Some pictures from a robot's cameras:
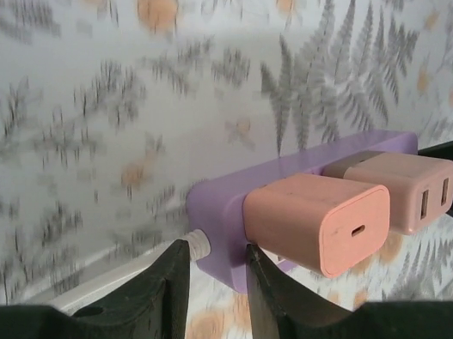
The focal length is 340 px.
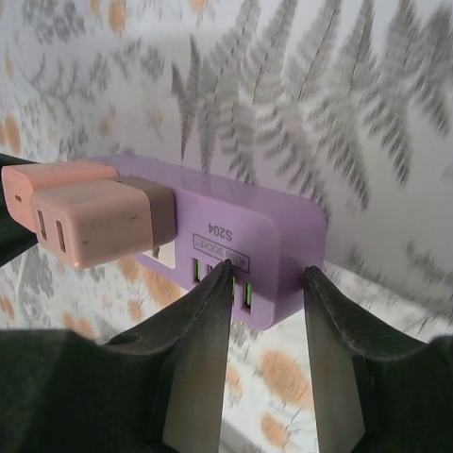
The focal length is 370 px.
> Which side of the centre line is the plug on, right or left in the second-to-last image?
right
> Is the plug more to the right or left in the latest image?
left
